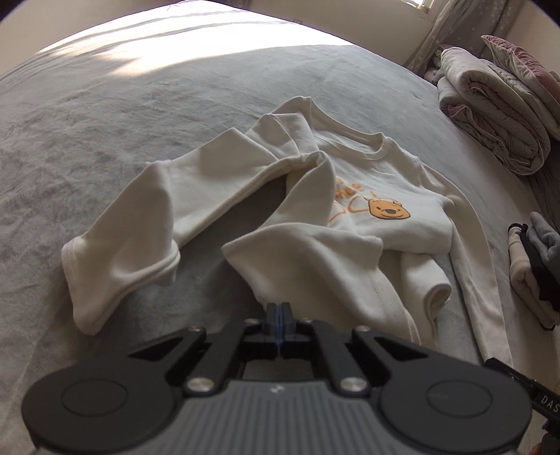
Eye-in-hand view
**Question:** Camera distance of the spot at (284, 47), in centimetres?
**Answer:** I'd estimate 63 cm.

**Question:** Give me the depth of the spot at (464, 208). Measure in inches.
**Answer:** It's about 13 in away.

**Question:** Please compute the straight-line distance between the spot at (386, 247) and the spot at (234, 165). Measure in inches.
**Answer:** Estimated: 7 in.

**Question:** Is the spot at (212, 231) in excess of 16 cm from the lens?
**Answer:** Yes.

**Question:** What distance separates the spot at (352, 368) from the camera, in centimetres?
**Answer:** I'd estimate 7 cm.

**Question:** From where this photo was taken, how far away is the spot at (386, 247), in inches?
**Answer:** Its depth is about 9 in.

